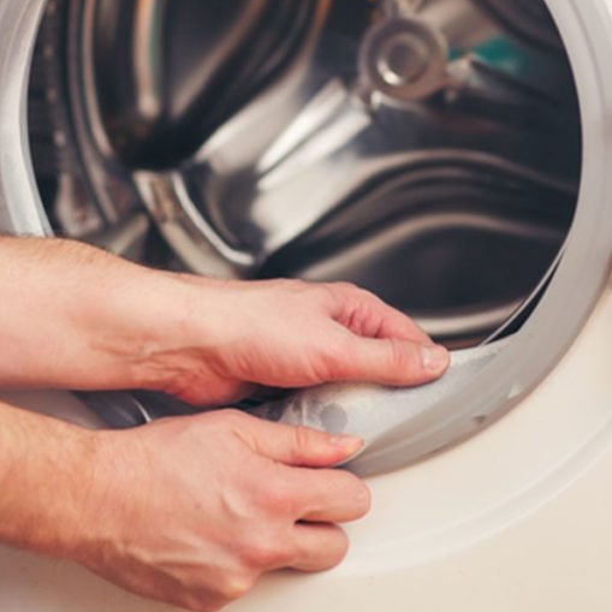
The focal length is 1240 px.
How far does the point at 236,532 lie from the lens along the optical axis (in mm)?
731

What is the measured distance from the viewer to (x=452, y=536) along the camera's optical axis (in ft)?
2.45

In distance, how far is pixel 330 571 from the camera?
0.76 meters

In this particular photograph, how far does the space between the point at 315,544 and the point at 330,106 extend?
1.47 ft

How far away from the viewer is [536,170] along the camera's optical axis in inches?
39.5

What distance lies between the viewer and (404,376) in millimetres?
764

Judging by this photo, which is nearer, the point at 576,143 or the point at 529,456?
the point at 529,456

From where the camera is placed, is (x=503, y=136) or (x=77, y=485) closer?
(x=77, y=485)

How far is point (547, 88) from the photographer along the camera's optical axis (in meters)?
1.00

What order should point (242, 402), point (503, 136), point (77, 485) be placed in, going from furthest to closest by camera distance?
point (503, 136)
point (242, 402)
point (77, 485)

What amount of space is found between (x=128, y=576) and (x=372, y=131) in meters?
0.47

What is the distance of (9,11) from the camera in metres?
0.77

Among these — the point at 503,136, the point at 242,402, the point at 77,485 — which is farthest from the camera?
the point at 503,136

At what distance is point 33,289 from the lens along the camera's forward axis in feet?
2.54

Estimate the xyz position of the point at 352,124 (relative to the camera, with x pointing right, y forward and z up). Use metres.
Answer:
(0.04, 1.06, 0.16)

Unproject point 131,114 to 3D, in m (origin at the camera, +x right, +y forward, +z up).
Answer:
(-0.14, 1.01, 0.16)

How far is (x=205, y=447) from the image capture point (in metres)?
0.74

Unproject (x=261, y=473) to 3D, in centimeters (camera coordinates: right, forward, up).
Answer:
(-3, 74, -10)

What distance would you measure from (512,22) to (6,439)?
1.82 feet

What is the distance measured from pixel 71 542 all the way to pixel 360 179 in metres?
0.45

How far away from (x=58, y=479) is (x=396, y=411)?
204mm

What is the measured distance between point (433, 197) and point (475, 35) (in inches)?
5.6

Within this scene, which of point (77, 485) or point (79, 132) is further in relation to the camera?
point (79, 132)
